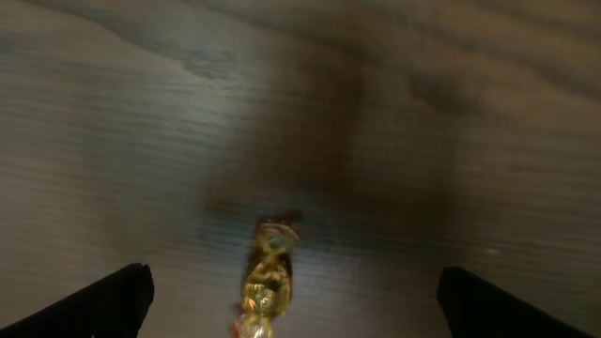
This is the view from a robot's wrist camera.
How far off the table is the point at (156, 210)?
0.000 m.

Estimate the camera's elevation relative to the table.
0.116 m.

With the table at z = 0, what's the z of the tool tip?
0.026 m.

